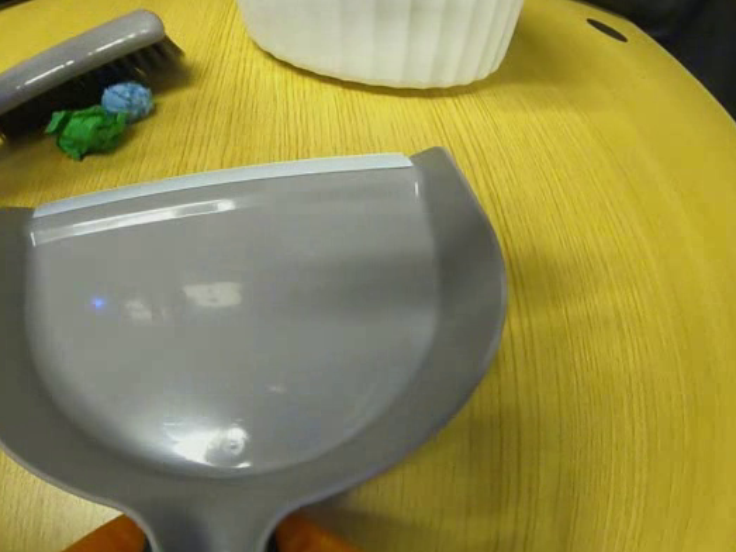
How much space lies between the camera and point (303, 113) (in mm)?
246

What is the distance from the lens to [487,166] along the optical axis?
239 millimetres

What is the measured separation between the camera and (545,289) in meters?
0.202

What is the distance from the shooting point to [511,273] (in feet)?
0.668

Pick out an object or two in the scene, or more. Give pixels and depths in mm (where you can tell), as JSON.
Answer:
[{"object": "broom", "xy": [54, 69], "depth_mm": 182}, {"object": "dustpan", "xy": [230, 302], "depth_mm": 175}, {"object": "green paper ball", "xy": [85, 130], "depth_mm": 202}, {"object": "desk", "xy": [659, 273]}]

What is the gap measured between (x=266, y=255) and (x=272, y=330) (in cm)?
3.7

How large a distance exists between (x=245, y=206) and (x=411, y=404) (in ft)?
0.390

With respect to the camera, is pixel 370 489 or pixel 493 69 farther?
pixel 493 69

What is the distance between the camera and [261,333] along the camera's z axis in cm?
17.0

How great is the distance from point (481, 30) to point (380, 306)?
0.196 metres

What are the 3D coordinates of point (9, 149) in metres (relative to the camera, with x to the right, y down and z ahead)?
(-0.220, -0.105, 0.214)

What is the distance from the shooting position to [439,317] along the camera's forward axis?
18.1 cm

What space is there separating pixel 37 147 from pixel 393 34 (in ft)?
0.751

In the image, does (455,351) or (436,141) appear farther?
(436,141)

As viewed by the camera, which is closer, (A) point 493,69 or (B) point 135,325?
(B) point 135,325

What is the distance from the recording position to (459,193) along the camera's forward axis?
0.626ft

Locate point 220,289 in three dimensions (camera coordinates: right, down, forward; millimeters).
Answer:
(-60, 6, 177)

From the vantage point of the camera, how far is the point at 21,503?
0.384 feet
